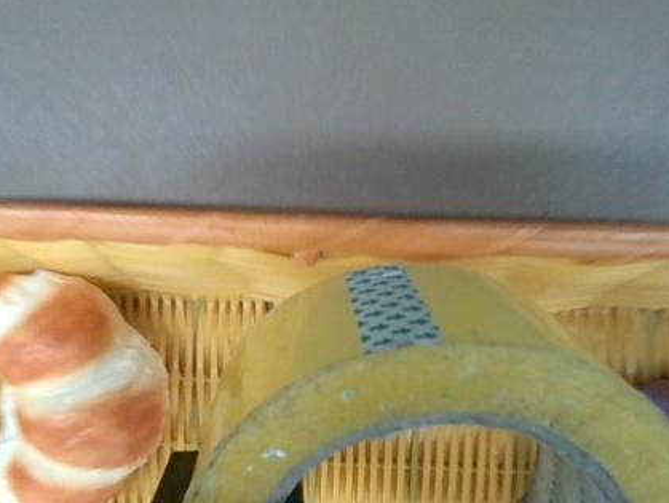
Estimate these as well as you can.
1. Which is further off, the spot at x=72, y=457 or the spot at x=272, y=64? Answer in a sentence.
As for the spot at x=72, y=457 and the spot at x=272, y=64, the farther away is the spot at x=272, y=64.
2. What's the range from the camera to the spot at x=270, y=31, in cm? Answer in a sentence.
Along the camera's viewing axis, the spot at x=270, y=31 is 23.6 cm out.
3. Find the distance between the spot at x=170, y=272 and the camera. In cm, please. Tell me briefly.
The spot at x=170, y=272 is at a depth of 21.2 cm.
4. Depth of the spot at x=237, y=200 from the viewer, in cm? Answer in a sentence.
The estimated depth of the spot at x=237, y=200 from the camera is 24.4 cm.
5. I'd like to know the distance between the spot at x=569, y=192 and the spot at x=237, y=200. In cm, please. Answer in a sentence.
The spot at x=237, y=200 lies at a distance from the spot at x=569, y=192 of about 12.9 cm.
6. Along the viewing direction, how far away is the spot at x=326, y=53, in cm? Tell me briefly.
The spot at x=326, y=53 is at a depth of 23.9 cm.
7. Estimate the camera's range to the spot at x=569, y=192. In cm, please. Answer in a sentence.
The z-distance from the camera to the spot at x=569, y=192 is 25.1 cm.
